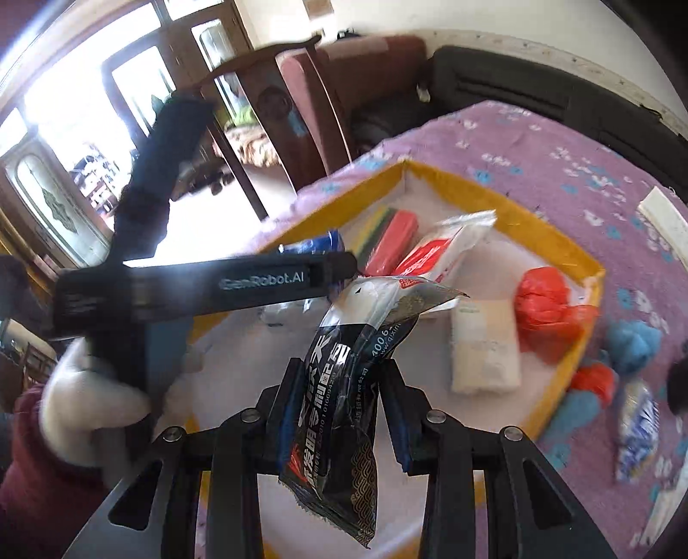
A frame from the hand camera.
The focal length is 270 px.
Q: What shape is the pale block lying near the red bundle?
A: It is roughly rectangular.
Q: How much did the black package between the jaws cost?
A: The photo can't show what the package cost.
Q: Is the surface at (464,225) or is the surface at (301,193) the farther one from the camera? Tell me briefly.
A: I'd go with the surface at (301,193).
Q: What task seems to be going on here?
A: A hand-held gripper seems to be picking up or placing a packaged item at a yellow-edged container.
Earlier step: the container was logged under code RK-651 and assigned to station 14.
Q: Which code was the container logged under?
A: RK-651
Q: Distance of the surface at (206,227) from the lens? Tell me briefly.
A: The camera is 1.811 m from the surface at (206,227).
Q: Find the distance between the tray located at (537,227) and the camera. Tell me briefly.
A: Roughly 0.173 m.
